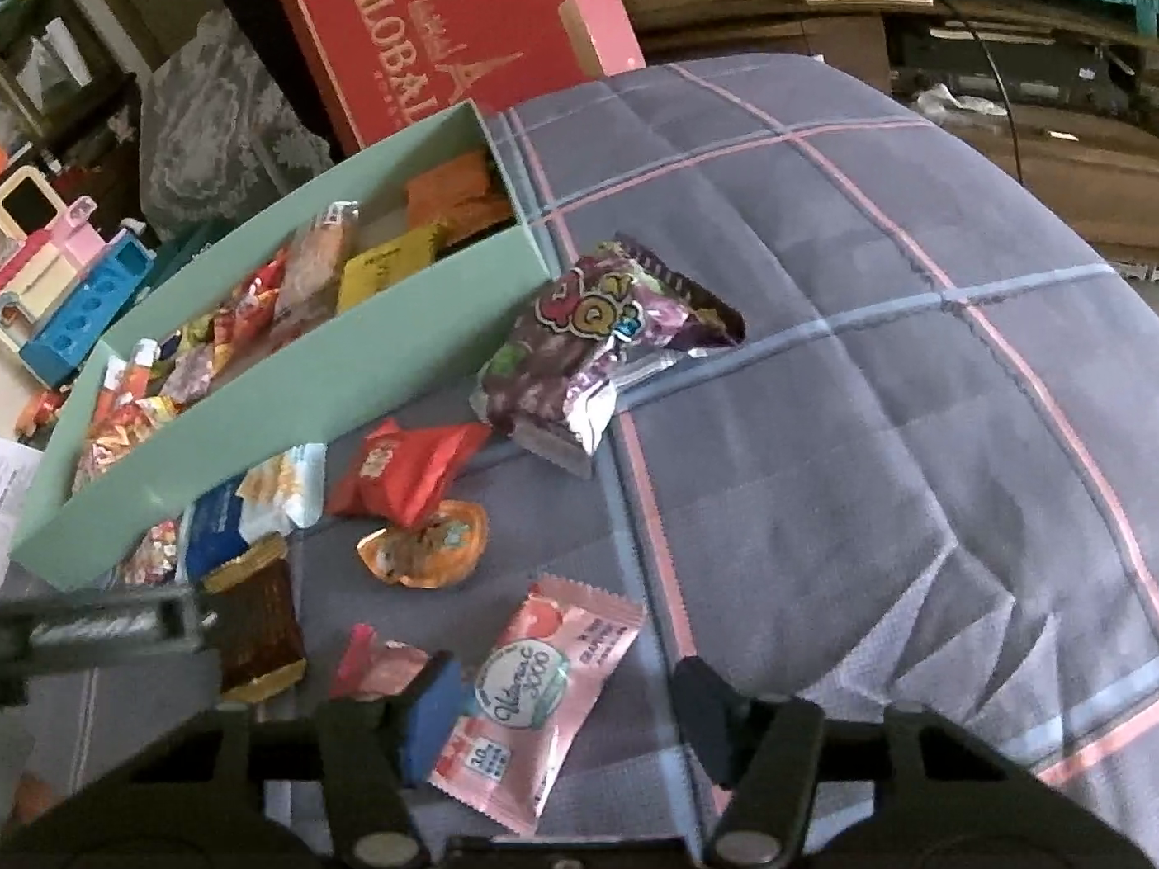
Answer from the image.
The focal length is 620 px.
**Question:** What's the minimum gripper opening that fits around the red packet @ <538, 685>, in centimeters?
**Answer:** Maybe 3.4 centimeters.

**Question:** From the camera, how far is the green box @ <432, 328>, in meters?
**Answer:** Close to 0.248 meters.

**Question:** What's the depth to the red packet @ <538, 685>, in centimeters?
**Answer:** About 17.1 centimeters.

